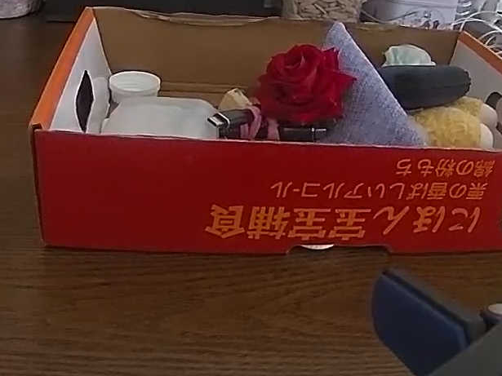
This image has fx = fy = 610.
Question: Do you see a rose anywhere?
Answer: Yep.

